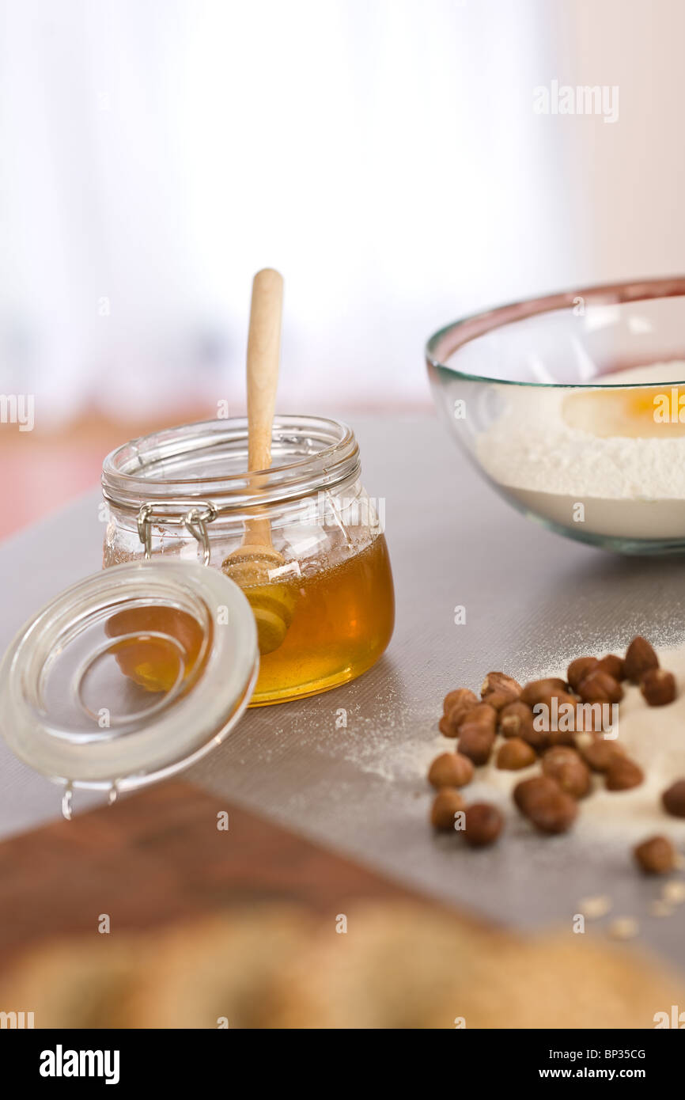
**Question:** gripper aperture needed for the metal wire clasp at (177, 521)?
**Answer:** ~2.8 centimetres

**Question:** What's the depth to the wooden honey dipper?
**Answer:** ~65.7 centimetres

**Question:** Is the glass honey jar's width under 5 centimetres? Answer yes or no.
**Answer:** No

**Question:** Give the depth of the glass honey jar relative to the camera.
**Answer:** ~63.6 centimetres

